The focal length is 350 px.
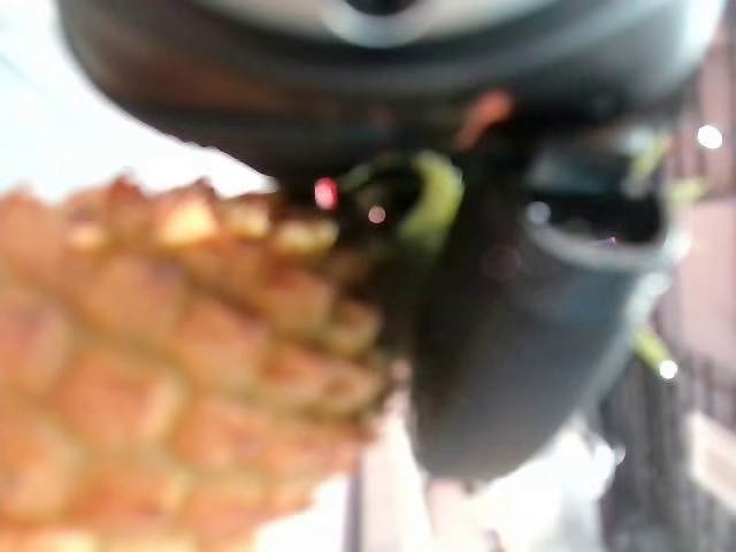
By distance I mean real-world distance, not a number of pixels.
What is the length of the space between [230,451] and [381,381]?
0.032 meters

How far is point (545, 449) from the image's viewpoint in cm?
6.9

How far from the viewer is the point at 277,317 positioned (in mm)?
69

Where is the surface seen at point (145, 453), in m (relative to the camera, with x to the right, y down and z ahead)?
(-0.043, 0.029, 0.062)

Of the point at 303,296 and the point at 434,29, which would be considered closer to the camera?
the point at 434,29

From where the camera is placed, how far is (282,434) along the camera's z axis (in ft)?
0.229

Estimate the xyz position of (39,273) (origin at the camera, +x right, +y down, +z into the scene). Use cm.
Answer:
(-6.2, -0.3, 6.3)

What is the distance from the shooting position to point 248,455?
0.068 meters

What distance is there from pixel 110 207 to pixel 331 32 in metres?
0.058

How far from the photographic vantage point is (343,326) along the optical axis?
0.237 feet

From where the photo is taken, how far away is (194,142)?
0.198ft

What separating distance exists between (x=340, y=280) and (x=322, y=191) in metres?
0.024

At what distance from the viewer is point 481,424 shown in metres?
0.066

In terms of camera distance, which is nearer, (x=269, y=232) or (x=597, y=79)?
(x=597, y=79)

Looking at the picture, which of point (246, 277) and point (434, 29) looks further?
point (246, 277)

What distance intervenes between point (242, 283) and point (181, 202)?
23 mm

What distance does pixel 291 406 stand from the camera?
0.070 metres

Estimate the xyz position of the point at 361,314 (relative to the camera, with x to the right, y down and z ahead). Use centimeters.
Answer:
(-0.5, 0.5, 7.4)

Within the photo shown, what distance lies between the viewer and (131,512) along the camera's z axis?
0.063 m

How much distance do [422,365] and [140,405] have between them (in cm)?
5.1

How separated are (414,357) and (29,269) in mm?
74
